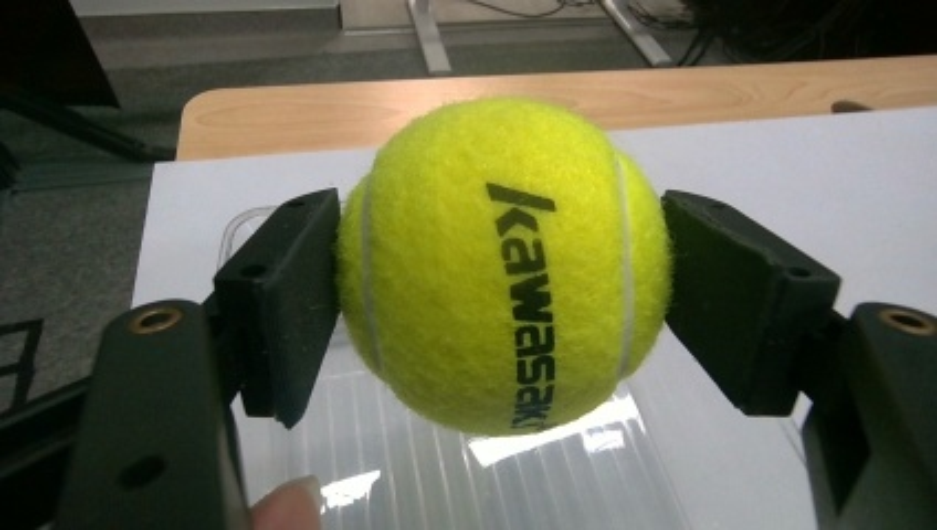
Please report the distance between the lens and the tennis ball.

Around 6.3 cm.

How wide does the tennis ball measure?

Around 5.2 cm.

